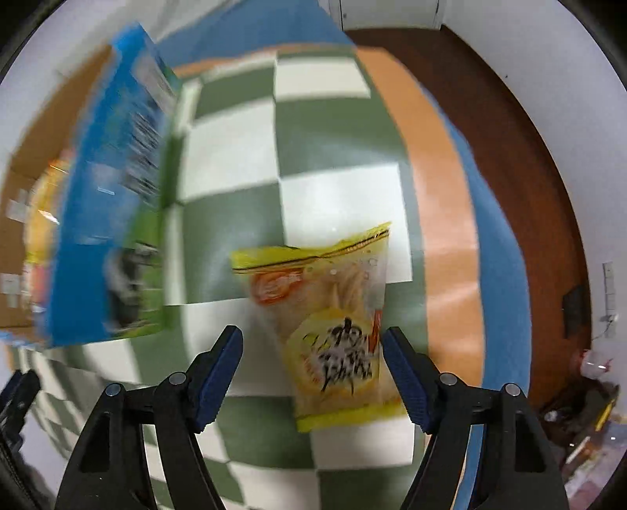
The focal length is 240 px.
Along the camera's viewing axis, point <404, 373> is 82 millimeters out.
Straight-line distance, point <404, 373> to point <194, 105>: 258 millimeters.
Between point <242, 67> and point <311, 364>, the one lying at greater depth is point <242, 67>.
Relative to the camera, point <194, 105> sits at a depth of 171 millimeters.
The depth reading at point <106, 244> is 93 millimeters.
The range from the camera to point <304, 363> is 136 millimeters.
